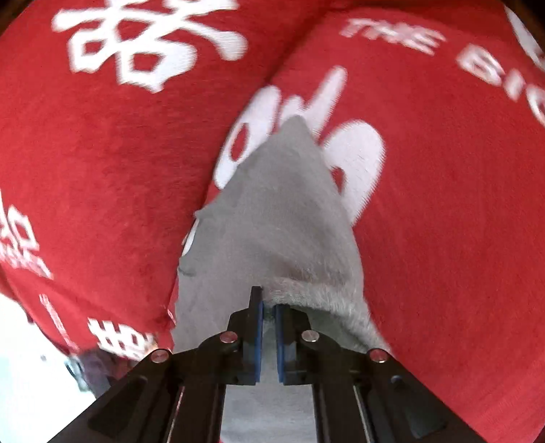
1. How far is the spot at x=127, y=311 from where the picture was taken?
41.4 centimetres
2. What's the range from the camera to the spot at x=432, y=271?
9.3 centimetres
3. Assess if the spot at x=123, y=187 is at a larger distance from the camera than the spot at x=356, y=70. Return a boolean.
true
4. Ranking the spot at x=369, y=98 and the spot at x=92, y=185 by distance from the camera, which comes out farther?
the spot at x=92, y=185
5. how far the spot at x=369, y=98 from the spot at x=432, y=271
11.6 centimetres
6. At what distance from the camera does the spot at x=283, y=378 appear?
6.4 centimetres
